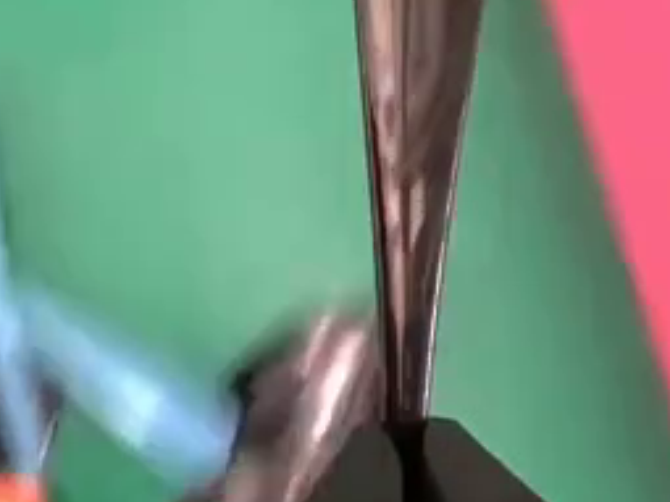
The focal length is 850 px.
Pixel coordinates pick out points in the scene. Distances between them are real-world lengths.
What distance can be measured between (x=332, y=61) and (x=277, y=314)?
0.250 ft

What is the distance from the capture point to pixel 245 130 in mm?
237

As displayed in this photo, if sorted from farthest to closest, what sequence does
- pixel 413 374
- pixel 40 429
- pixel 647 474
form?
1. pixel 647 474
2. pixel 40 429
3. pixel 413 374

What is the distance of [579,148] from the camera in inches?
10.04

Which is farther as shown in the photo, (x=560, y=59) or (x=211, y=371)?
(x=560, y=59)

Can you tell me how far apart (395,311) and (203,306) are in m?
0.13

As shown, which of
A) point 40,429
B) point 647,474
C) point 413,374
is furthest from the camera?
point 647,474

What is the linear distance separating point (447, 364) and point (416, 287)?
13.8 cm

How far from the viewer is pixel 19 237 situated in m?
0.22

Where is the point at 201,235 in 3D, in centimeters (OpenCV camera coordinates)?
(-3.6, -0.4, 22.5)

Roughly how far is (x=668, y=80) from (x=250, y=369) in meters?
0.16

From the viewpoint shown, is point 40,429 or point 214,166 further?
point 214,166

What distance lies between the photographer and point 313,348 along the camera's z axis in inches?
8.06

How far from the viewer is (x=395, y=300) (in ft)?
0.31

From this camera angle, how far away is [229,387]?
21.0 centimetres

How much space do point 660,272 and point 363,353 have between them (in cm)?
9.8

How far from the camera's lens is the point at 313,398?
196 millimetres

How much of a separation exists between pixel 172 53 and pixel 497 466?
0.18 metres

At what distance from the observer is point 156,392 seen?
20.0 centimetres

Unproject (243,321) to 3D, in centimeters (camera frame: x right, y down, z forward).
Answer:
(-2.4, 1.9, 22.1)

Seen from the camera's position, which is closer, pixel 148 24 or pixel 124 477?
pixel 124 477

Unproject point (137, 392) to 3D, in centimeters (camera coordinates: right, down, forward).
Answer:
(-4.7, 3.4, 20.0)

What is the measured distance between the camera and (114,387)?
0.20 meters
